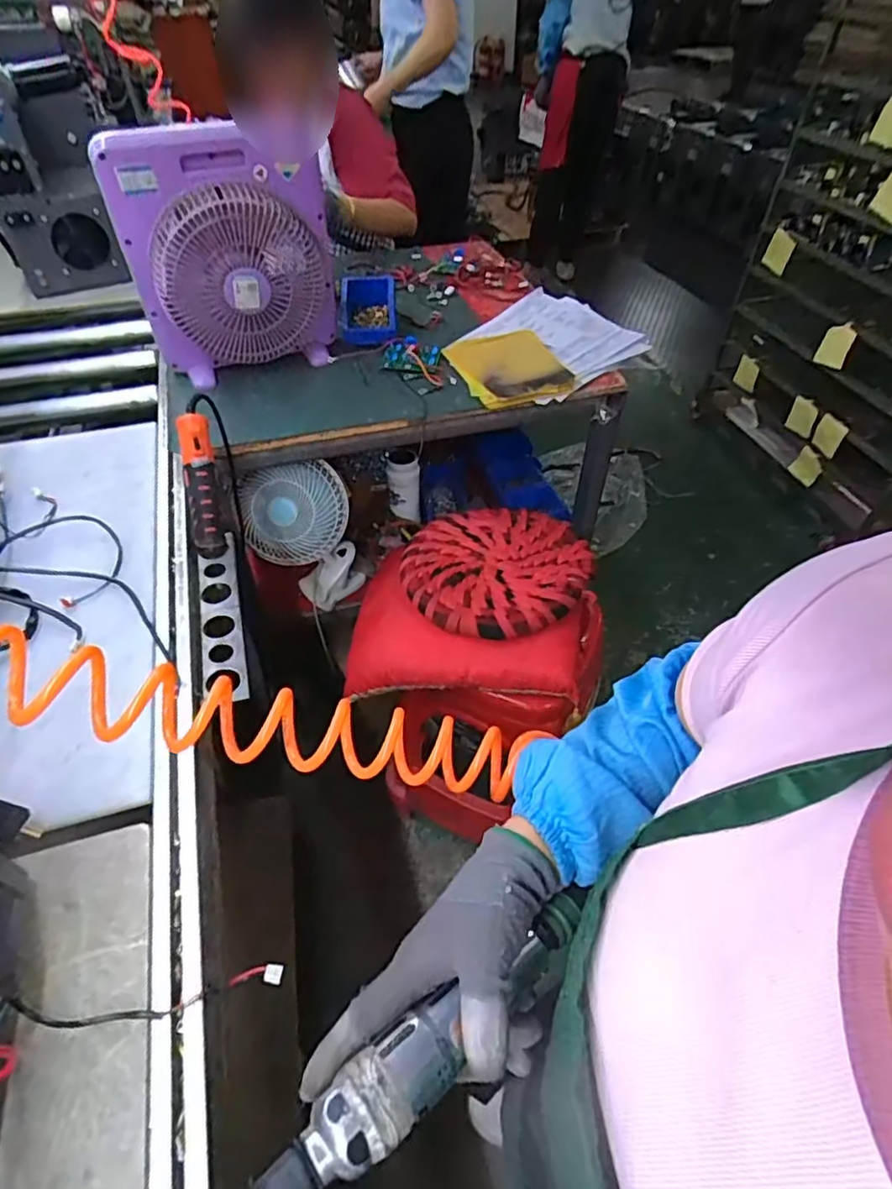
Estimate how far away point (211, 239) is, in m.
0.918
